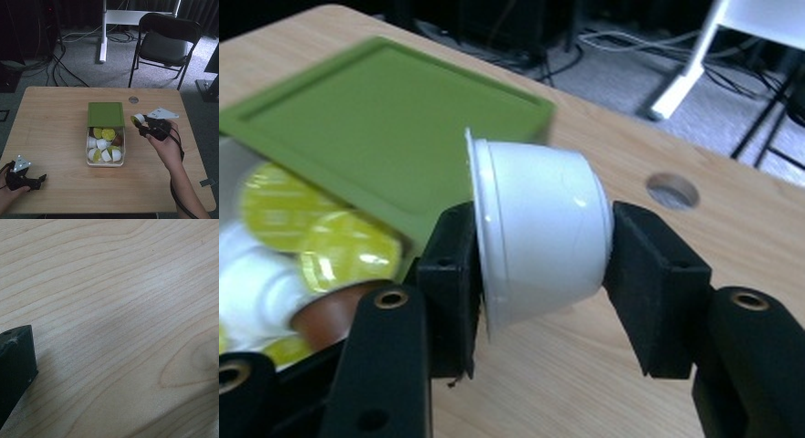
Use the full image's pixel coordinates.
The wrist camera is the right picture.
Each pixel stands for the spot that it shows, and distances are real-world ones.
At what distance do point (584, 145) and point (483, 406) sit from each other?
0.272 meters

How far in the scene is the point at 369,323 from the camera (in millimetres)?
62

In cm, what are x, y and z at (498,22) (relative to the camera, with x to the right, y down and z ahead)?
(-5.4, -76.9, 154.7)

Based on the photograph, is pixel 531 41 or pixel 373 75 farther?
pixel 531 41

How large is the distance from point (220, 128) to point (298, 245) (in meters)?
0.069

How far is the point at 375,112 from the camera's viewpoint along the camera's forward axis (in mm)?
215

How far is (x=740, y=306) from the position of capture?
68 millimetres

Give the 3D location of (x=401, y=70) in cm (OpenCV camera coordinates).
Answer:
(-6.9, -9.3, 24.7)

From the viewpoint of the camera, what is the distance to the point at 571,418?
0.238 m

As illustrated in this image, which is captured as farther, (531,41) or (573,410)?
(531,41)

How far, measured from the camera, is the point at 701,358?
0.073 meters

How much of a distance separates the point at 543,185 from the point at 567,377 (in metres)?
0.198

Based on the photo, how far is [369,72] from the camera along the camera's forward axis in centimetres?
24.2

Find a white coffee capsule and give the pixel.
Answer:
(541, 236)

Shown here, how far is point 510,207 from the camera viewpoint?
8.7 cm

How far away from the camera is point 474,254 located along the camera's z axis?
0.277ft

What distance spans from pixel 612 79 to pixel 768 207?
133.9 centimetres

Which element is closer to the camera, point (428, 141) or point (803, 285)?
point (428, 141)
